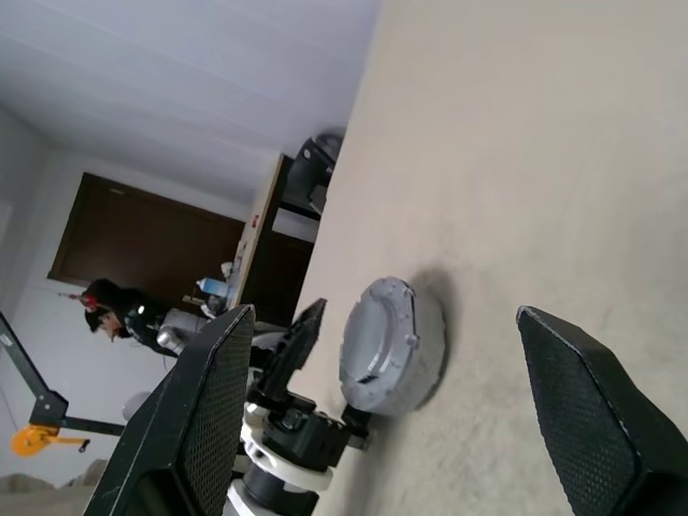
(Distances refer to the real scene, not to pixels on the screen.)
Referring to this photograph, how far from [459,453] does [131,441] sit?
0.573ft

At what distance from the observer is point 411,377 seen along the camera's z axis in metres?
0.228

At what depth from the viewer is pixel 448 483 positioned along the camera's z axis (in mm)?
200

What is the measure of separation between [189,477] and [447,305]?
20.0cm

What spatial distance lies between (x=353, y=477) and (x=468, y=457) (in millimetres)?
128

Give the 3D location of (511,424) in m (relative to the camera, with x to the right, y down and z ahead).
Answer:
(0.071, 0.068, 0.173)

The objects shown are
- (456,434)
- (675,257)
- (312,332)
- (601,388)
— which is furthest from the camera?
(312,332)

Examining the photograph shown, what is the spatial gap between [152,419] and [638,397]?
0.077m

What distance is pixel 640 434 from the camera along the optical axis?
0.204ft

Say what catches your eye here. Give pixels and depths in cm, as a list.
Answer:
- puck (391, 345): 24.0 cm

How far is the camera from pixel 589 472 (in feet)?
0.232

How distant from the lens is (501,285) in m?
0.206

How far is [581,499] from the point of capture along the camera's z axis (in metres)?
0.073

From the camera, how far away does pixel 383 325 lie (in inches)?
9.73

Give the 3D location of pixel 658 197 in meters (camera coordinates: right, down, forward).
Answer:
(0.109, -0.020, 0.142)

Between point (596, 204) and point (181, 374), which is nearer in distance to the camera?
point (181, 374)

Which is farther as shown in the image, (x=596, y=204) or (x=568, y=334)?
(x=596, y=204)

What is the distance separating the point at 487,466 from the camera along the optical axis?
0.179 metres
